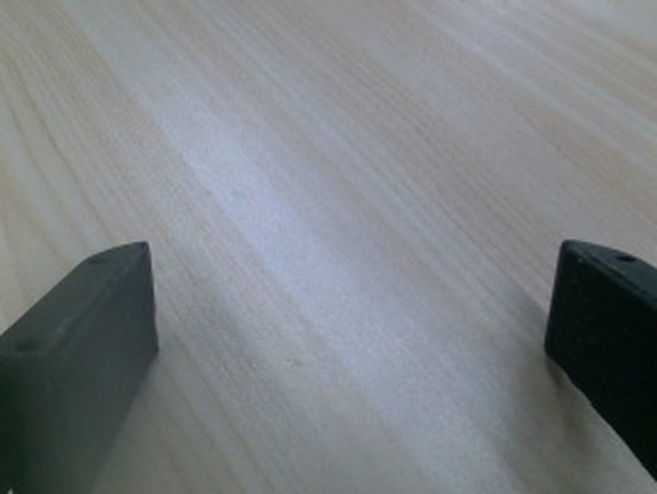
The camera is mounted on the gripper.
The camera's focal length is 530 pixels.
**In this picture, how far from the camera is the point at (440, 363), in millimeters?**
Close to 104 millimeters.

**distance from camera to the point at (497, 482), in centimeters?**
About 9.5 centimeters.

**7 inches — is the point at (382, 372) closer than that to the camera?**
yes

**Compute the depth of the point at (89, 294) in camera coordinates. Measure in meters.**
Close to 0.072 meters.

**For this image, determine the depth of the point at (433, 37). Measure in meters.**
It's about 0.147 meters away.

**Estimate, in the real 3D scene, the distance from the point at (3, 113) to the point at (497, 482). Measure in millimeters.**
Roughly 140 millimeters.

